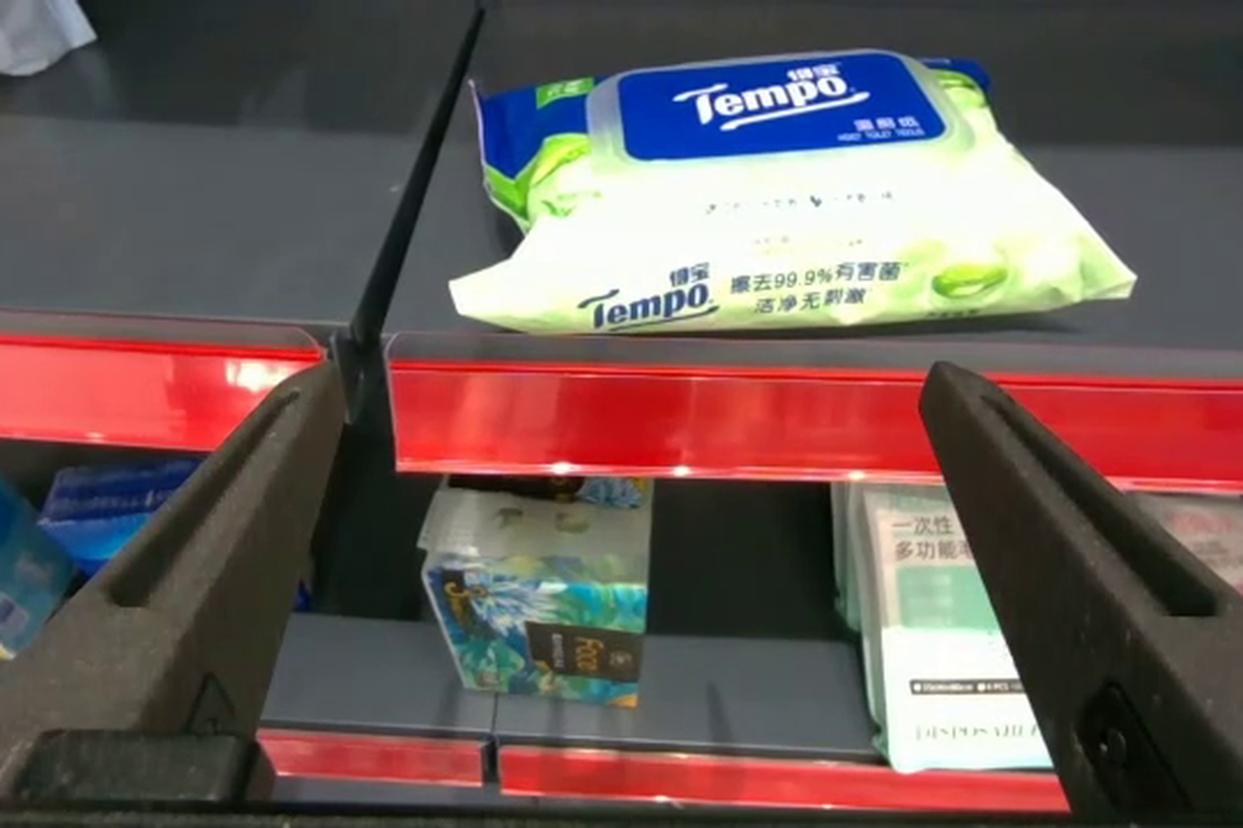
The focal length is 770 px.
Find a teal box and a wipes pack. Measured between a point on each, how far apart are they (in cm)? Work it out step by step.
Teal box: pixel (535, 562), depth ≈ 44.6 cm
Wipes pack: pixel (795, 192), depth ≈ 22.9 cm
Gap in the image plane ≈ 17.7 cm
Depth gap = 44.6 − 22.9 = 21.7 cm
Total distance = √(gap in the image plane² + depth gap²) = √(17.7² + 21.7²) = 28.0 cm
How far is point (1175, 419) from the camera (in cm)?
24.4
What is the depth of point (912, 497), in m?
0.562
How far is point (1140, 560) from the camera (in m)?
0.083
